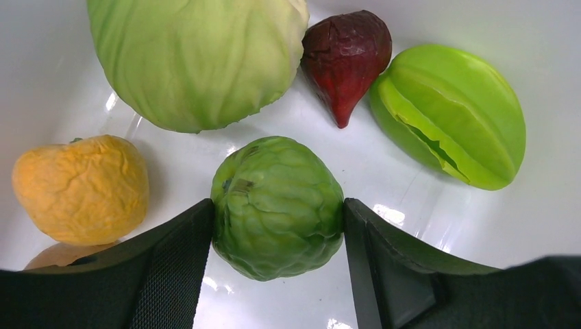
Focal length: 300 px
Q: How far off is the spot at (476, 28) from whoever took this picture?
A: 13.7 cm.
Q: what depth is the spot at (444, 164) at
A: 16.0 cm.
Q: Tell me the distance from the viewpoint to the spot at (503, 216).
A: 19.8 cm.
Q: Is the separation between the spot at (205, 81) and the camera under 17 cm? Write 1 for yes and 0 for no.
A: 1
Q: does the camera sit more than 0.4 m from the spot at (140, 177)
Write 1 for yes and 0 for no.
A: 0
